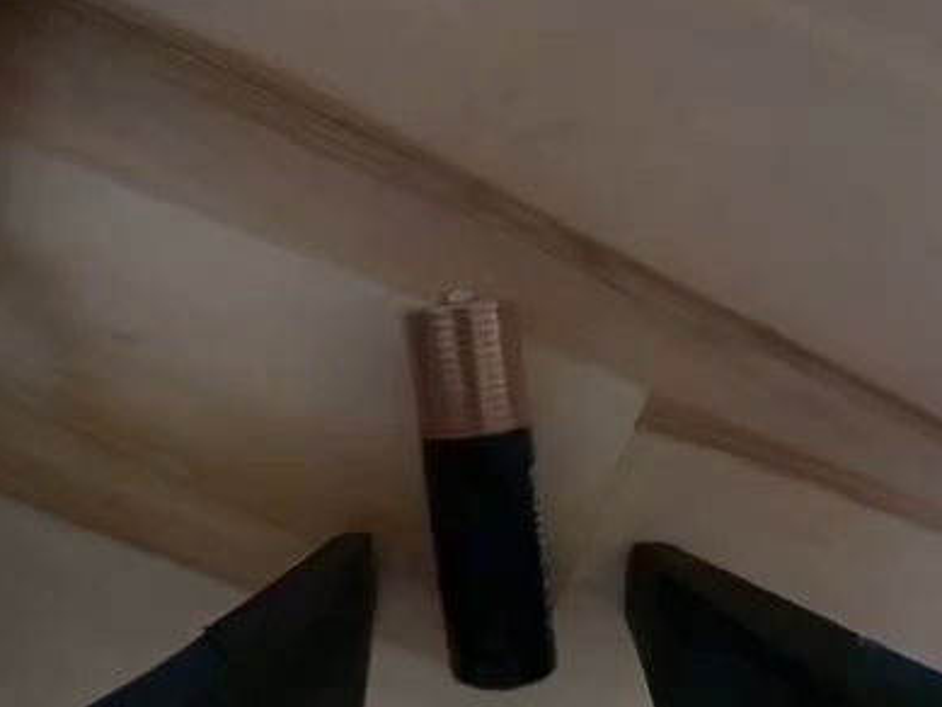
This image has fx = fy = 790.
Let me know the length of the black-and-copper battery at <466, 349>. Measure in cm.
5.2 cm.

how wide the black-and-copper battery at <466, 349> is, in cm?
Best guess: 1.3 cm.

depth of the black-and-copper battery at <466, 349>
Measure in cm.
Somewhere near 9.8 cm.

